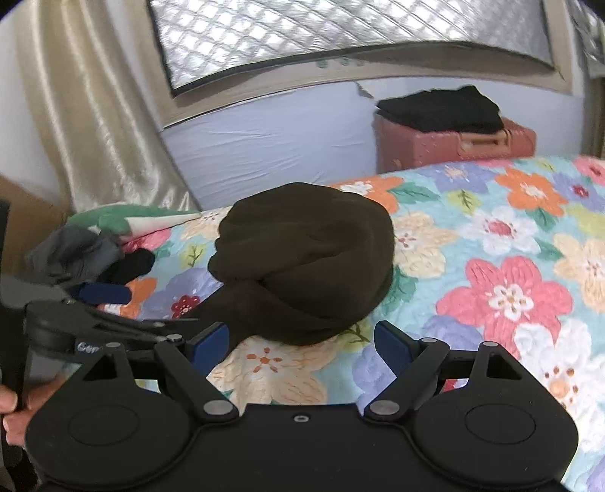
**Question:** Please tell me the depth of the point at (396, 167) as seen from the camera.
**Answer:** The range from the camera to the point at (396, 167) is 665 mm.

**Question:** How far is the point at (254, 204) from the point at (350, 135)?
**Answer:** The distance separating the point at (254, 204) and the point at (350, 135) is roughly 565 mm.

**Question:** Which is the far one, the point at (350, 135) or the point at (434, 126)?
**Answer:** Depth comparison of the point at (350, 135) and the point at (434, 126): the farther is the point at (350, 135).

**Question:** The point at (487, 186) closer than 600 mm to the lens? Return a boolean.
**Answer:** true

**Question:** Do you think the point at (117, 89) or the point at (138, 291) is closer to the camera?
**Answer:** When the point at (117, 89) and the point at (138, 291) are compared by distance to the camera, the closer is the point at (138, 291).

**Question:** Distance from the point at (487, 186) to the point at (138, 291)?
**Answer:** As the crow flies, the point at (138, 291) to the point at (487, 186) is 655 mm.

